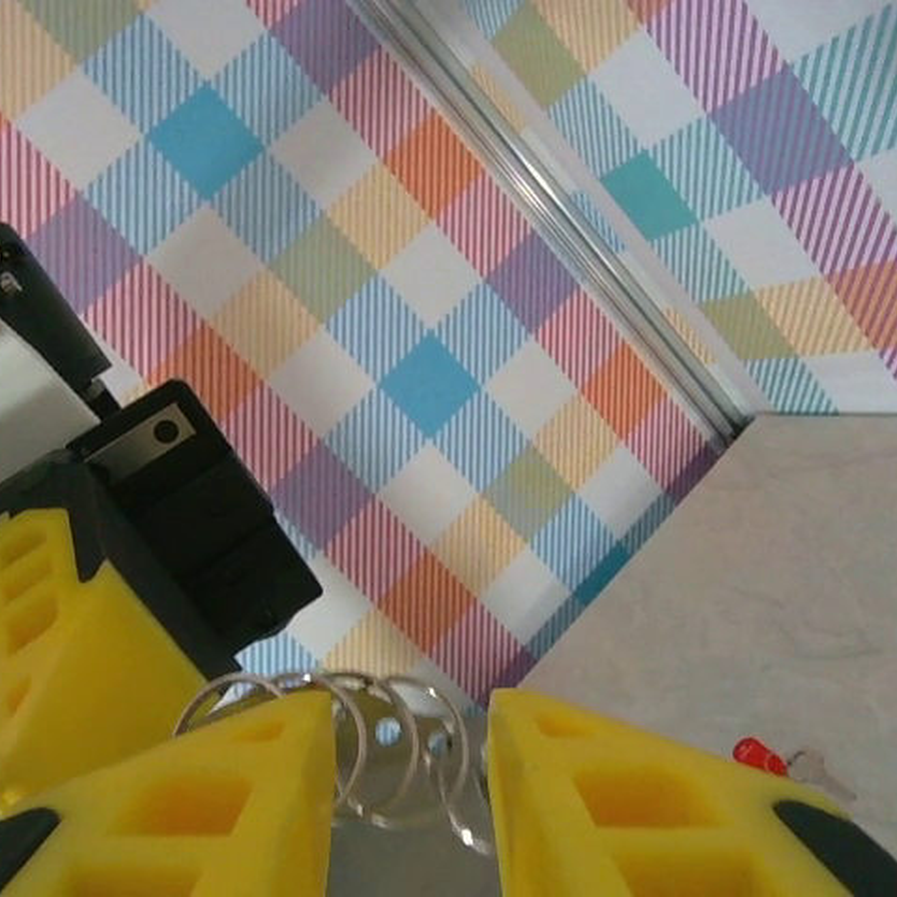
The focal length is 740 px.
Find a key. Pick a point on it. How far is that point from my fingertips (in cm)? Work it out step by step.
Where the fingertips would meet: at (408, 727), depth ≈ 9.3 cm
Key: at (806, 765), depth ≈ 49.2 cm
Ahead = object depth - fingertip depth = 49.2 - 9.3 = 39.9 cm
Right of the fingertips ≈ 27.6 cm
Down from the fingertips ≈ 17.7 cm
Straight-line distance = sqrt(ahead^2 + right^2 + down^2) = sqrt(39.9^2 + 27.6^2 + 17.7^2) = 51.6 cm
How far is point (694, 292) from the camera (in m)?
0.795
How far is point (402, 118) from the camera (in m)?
0.809
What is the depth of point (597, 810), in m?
0.071
